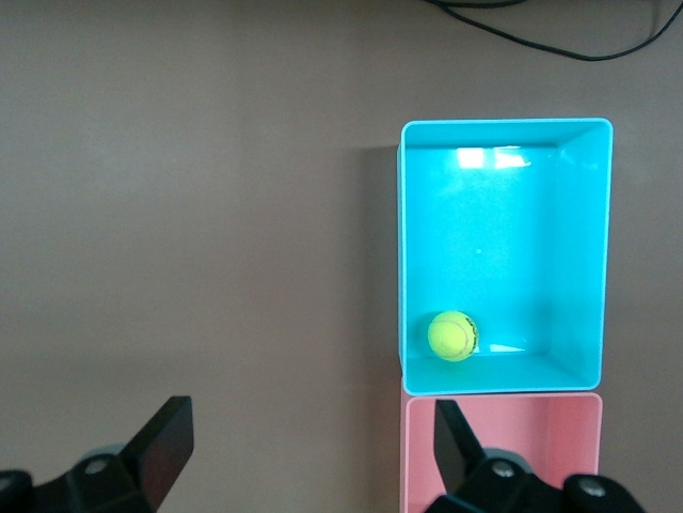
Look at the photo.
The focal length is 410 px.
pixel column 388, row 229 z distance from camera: 57.3 centimetres.
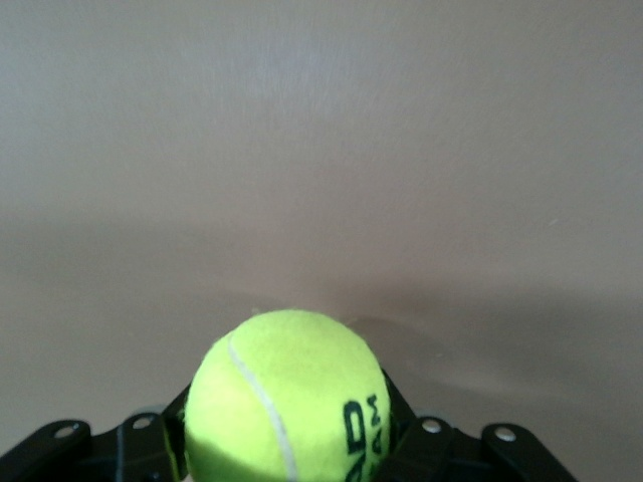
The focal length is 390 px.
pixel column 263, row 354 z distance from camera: 10.7 centimetres.
